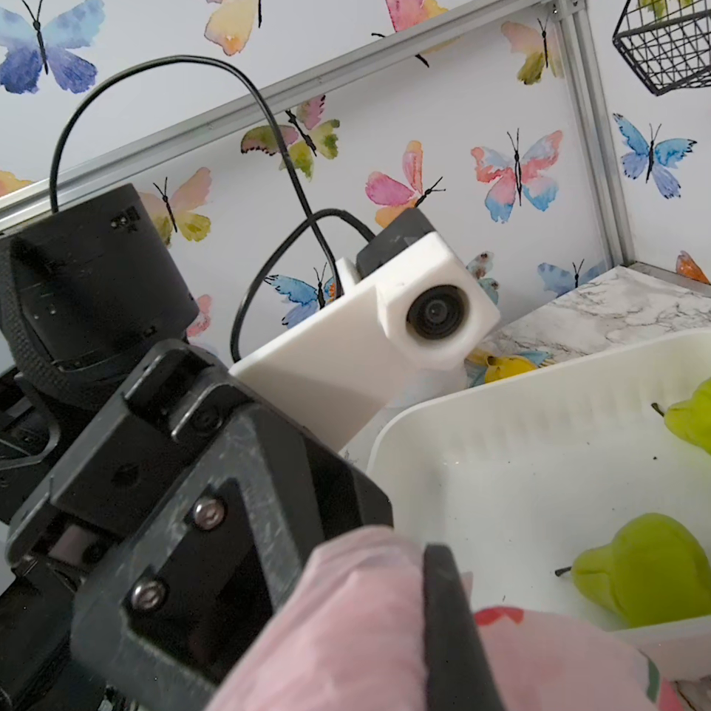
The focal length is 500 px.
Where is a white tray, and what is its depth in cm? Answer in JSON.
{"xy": [516, 470], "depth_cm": 47.7}
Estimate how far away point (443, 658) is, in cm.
6.7
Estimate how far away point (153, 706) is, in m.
0.094
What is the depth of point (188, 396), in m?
0.123
